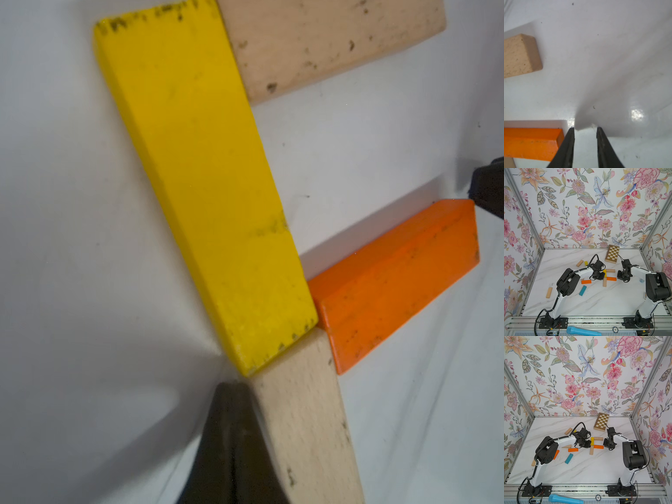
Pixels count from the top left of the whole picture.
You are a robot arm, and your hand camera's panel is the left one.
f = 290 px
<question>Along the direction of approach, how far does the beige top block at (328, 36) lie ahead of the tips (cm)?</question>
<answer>Approximately 3.6cm.</answer>
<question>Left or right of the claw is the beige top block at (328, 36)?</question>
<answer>Right.</answer>
